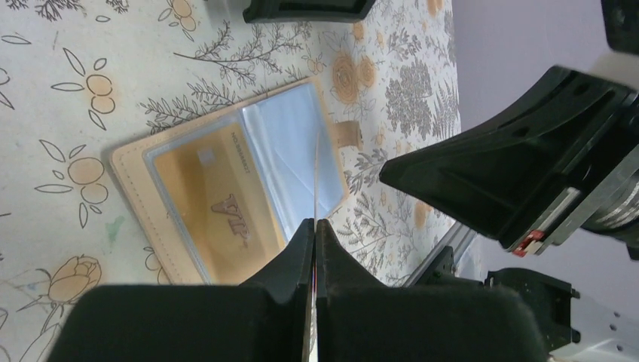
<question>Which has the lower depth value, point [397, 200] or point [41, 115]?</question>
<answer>point [41, 115]</answer>
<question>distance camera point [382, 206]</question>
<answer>341 mm</answer>
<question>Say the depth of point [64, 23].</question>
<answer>127 mm</answer>
